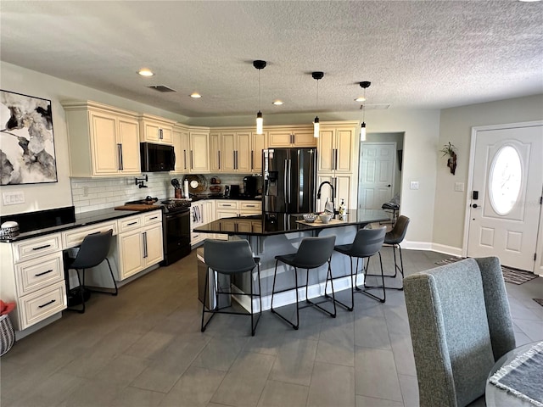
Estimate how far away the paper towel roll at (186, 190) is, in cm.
571.7
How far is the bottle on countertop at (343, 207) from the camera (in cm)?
369.9
